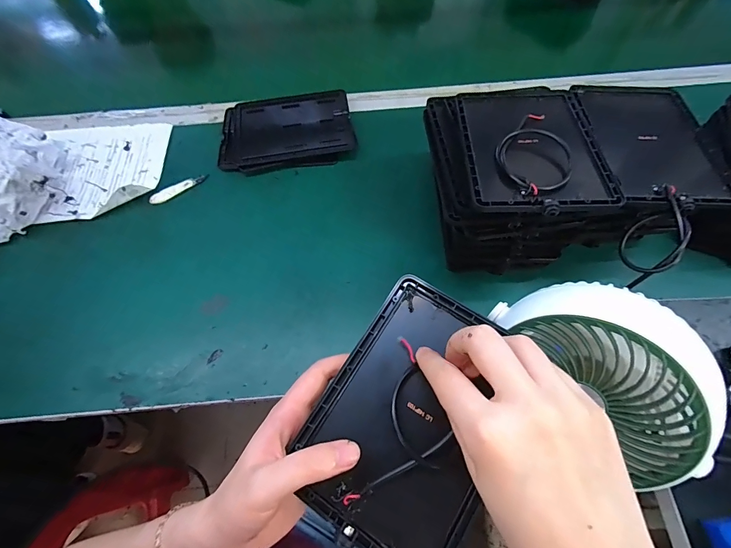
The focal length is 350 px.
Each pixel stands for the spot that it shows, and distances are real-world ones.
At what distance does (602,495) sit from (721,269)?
43.5cm

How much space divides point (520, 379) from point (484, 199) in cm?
16.2

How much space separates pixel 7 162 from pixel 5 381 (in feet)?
0.848

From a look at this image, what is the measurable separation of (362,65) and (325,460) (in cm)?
165.6

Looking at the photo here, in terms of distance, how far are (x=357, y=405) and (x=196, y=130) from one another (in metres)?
0.495

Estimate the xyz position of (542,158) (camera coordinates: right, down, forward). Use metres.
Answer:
(0.160, -0.105, 0.317)

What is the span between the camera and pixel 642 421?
0.730 feet

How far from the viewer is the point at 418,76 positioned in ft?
5.083

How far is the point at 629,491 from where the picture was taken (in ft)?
0.507

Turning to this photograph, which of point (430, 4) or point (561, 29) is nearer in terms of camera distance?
point (561, 29)

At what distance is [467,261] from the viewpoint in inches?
15.04

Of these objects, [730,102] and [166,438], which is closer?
[730,102]

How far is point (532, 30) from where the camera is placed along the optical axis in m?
0.782

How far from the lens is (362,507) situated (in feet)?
0.709

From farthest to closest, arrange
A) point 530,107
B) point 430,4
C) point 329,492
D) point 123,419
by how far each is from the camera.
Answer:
point 430,4 > point 123,419 > point 530,107 > point 329,492

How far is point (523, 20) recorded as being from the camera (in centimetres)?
77.8

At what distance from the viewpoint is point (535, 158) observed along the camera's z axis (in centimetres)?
31.6

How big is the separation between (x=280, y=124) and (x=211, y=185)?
0.131 m

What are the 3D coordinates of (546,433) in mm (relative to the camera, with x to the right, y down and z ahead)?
(79, 70, 152)

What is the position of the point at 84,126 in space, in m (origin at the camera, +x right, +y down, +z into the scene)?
(-0.434, -0.228, 0.538)

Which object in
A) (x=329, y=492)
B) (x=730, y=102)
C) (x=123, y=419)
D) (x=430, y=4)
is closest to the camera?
(x=329, y=492)

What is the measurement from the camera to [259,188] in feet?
1.544
